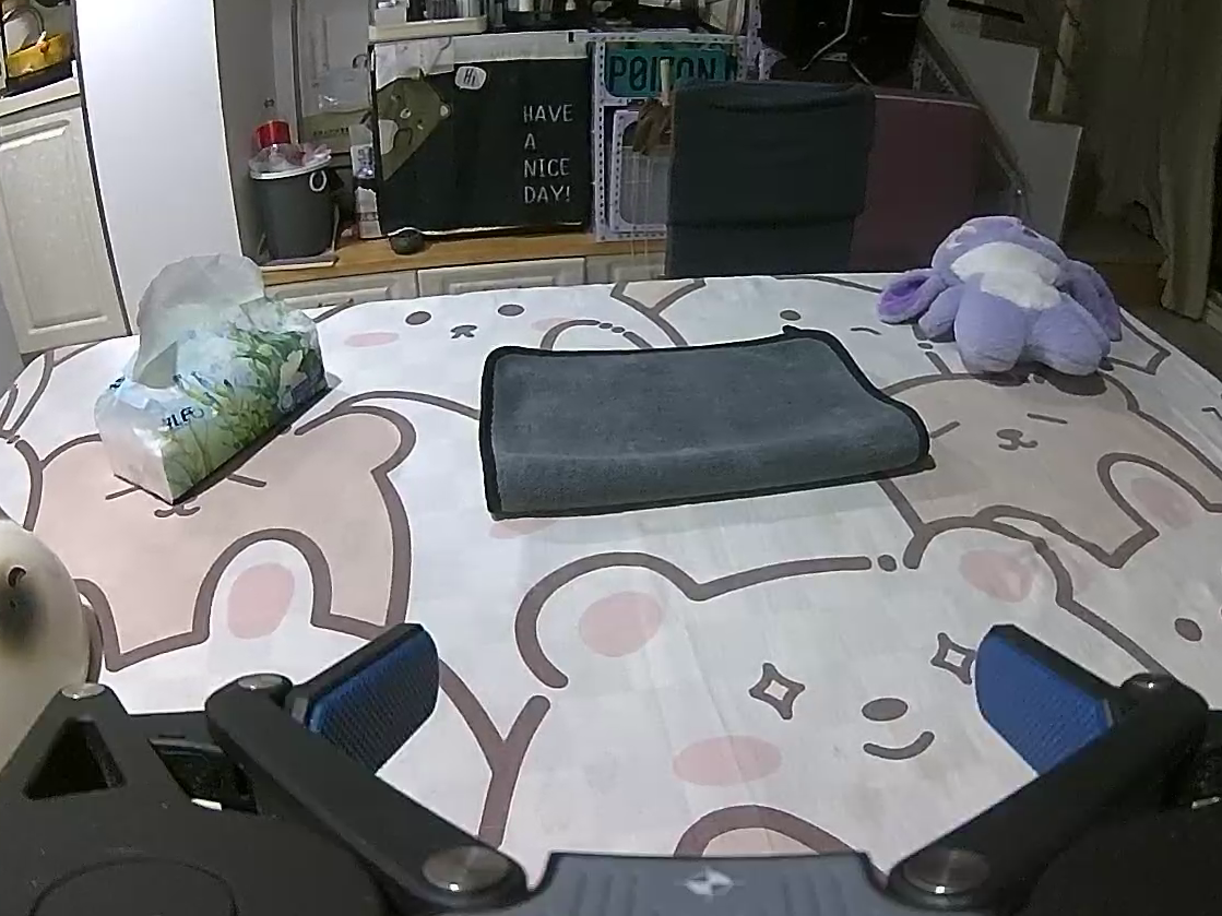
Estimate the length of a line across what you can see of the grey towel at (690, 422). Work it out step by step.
Actual size ~ 30.0 cm
Endpoints: (478, 436), (912, 408)
Apparent size = sqrt((912 - 478)**2 + (436 - 408)**2) = 435 px
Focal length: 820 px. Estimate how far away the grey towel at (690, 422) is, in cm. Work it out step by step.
Depth = focal length * actual size / apparent size = 820 * 30.0 / 435 = 56.6 cm
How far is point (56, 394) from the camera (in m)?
0.58
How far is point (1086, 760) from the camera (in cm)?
7.6
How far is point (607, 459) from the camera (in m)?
0.51
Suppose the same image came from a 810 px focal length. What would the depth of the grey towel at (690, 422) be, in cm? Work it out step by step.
Depth = focal length * actual size / apparent size = 810 * 30.0 / 435 = 55.9 cm
